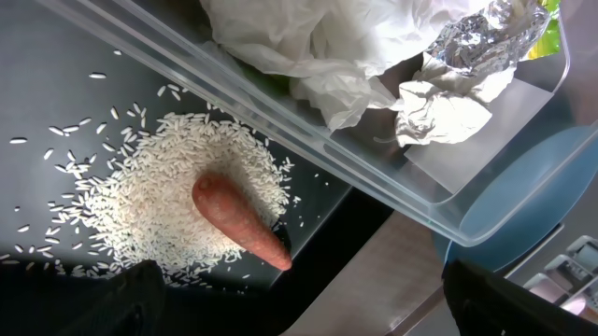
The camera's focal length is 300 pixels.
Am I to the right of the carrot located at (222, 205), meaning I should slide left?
Yes.
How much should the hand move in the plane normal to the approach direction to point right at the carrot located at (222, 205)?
4.6 centimetres to the left, 2.8 centimetres down.
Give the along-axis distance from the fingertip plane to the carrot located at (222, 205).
8.2 centimetres.
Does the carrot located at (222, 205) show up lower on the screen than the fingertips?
No.
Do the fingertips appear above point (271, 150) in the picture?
No.
